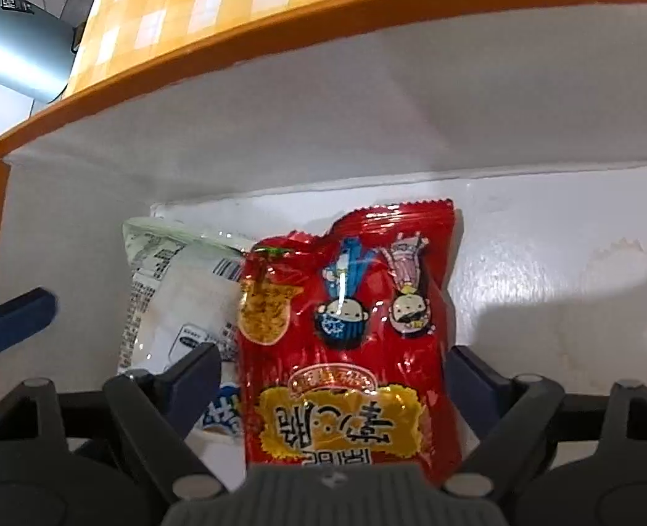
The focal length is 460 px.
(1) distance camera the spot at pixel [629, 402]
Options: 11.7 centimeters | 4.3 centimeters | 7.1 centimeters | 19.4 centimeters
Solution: 7.1 centimeters
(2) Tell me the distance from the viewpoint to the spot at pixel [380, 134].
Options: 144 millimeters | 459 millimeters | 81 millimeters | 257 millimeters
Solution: 144 millimeters
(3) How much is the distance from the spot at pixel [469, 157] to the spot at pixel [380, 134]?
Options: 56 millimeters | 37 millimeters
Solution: 37 millimeters
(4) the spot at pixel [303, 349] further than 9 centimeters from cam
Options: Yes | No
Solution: Yes
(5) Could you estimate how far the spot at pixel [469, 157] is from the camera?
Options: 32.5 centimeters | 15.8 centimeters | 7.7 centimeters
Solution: 15.8 centimeters
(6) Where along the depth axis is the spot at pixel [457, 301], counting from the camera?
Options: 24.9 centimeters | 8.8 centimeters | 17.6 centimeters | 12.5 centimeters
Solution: 17.6 centimeters
